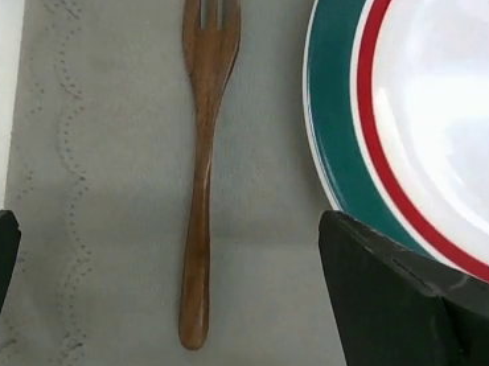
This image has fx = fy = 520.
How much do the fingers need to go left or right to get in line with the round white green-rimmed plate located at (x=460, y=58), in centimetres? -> 10.5 to the right
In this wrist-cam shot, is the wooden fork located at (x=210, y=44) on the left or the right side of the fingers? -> right
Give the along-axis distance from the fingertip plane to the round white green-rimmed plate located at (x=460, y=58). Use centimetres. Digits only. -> 7.0
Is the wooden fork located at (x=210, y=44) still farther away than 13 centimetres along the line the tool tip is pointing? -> no
